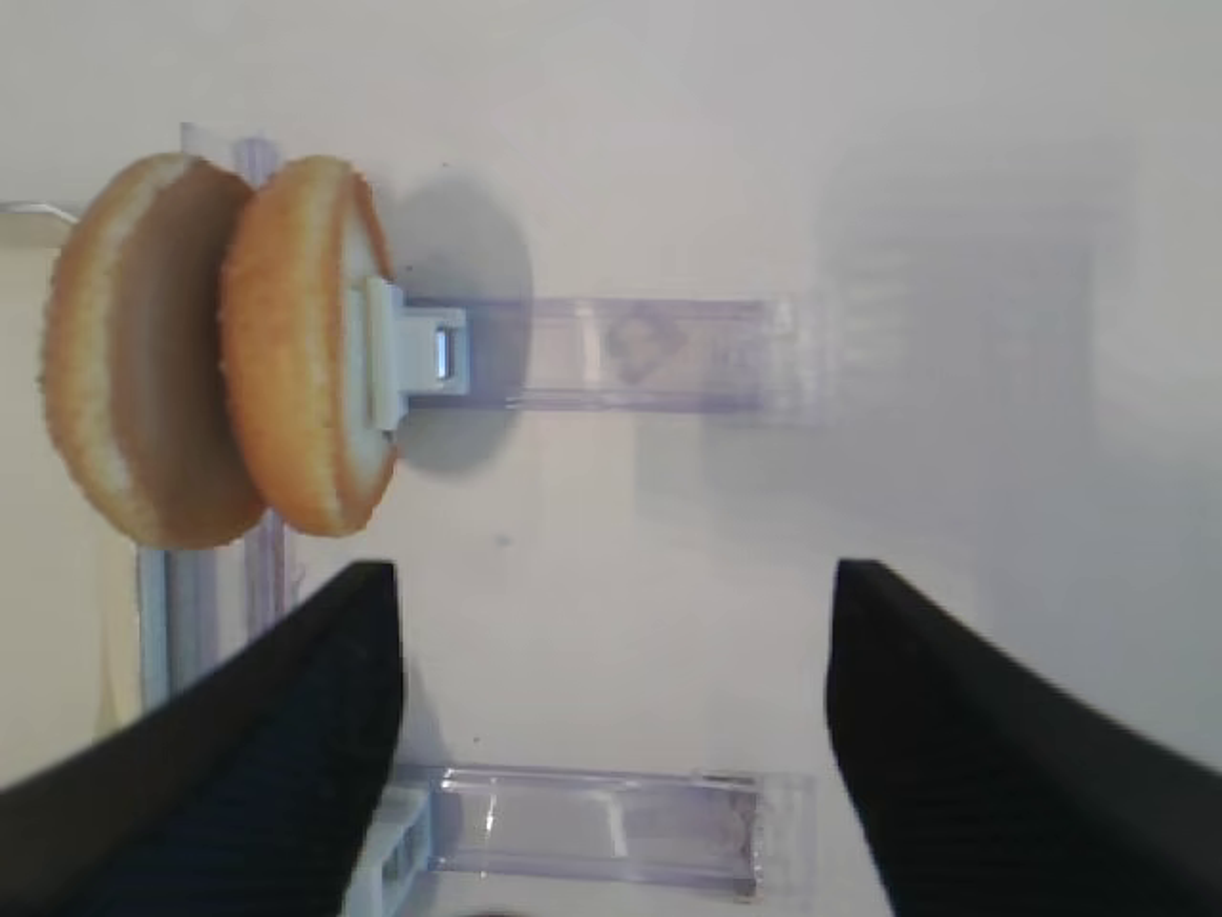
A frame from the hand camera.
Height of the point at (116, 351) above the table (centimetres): 10.2
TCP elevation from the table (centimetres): 16.2
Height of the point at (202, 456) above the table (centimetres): 7.6
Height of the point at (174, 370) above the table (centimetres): 8.6
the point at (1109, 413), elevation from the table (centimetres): 0.0
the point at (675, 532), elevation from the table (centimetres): 0.0
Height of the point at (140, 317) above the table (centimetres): 9.6
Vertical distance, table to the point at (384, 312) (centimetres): 6.1
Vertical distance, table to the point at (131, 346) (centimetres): 9.8
